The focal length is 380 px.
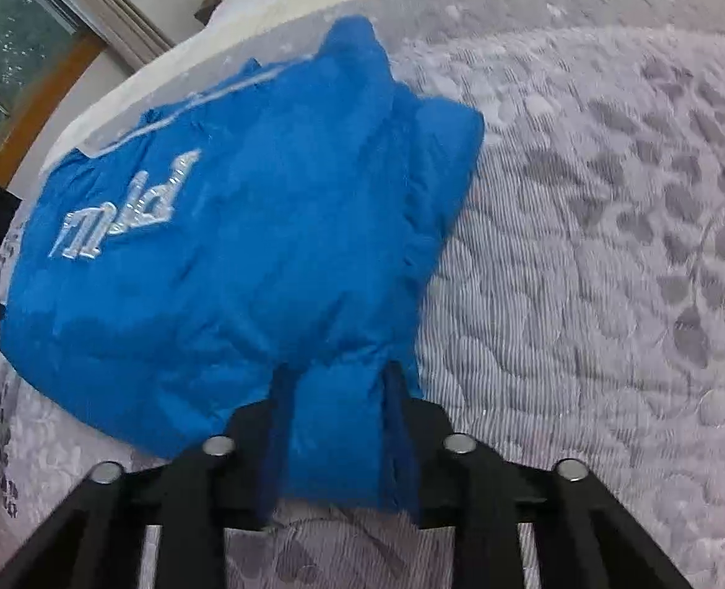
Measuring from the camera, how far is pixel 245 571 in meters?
0.147

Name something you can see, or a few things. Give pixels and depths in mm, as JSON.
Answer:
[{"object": "bedspread", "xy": [647, 257], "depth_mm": 135}]

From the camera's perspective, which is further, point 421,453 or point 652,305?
point 652,305

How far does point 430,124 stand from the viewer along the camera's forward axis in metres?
0.158

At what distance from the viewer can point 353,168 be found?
0.139m

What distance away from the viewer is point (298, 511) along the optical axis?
0.502 ft

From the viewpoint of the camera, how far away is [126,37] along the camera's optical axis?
144.2cm

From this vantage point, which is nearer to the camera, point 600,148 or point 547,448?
point 547,448

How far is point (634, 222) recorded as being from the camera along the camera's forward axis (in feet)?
0.465

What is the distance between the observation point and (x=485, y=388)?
0.147 meters

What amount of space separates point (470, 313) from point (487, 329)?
0.41 inches

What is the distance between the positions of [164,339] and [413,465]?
4.74 inches

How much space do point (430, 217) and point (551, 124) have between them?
10.4 cm

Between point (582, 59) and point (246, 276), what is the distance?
24.3cm

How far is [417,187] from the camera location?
14.9 cm

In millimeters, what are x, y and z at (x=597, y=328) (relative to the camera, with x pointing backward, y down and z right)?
(-136, 15, 98)

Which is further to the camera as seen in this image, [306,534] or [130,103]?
[130,103]

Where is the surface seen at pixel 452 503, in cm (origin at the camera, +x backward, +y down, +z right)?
(-6.7, 4.2, 1.9)
